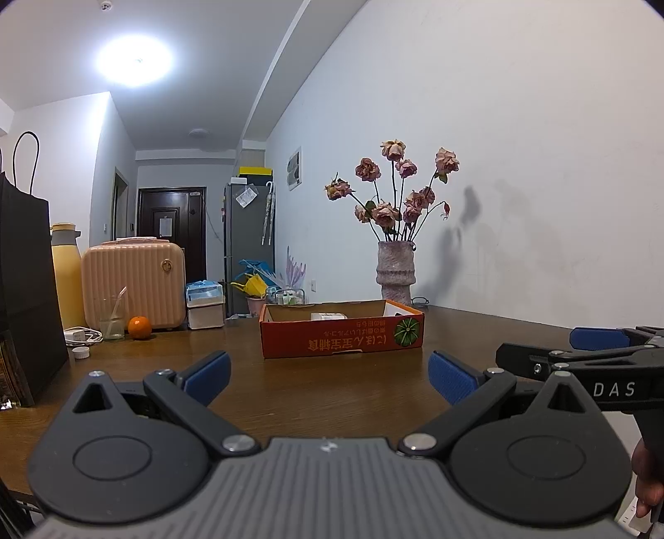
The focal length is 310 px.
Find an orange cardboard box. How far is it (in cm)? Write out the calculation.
Pixel: (345, 338)
Edge pixels: (260, 331), (424, 325)
Size in the image = √((424 - 260)² + (331 - 325)²) = 164 px
Physical size ≈ 32.2 cm
Distance = focal length × physical size / size in the image = 310 × 32.2 / 164 = 60.9 cm
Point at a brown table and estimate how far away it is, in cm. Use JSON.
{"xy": [332, 389], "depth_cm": 42.2}
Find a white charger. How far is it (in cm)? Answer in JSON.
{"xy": [81, 335], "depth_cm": 54.4}
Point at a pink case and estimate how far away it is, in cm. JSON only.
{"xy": [133, 284], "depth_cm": 68.6}
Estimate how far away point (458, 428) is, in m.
0.064
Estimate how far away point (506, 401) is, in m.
0.080
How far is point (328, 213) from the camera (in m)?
2.073
